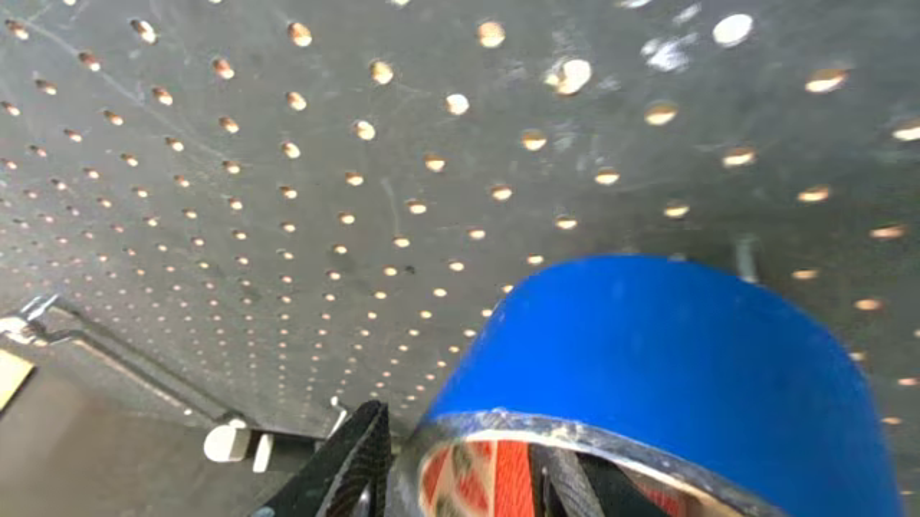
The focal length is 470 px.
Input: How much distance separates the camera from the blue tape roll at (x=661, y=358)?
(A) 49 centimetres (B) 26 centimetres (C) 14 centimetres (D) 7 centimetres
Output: D
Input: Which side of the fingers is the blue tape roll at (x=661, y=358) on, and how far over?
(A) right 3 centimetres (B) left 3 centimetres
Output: A
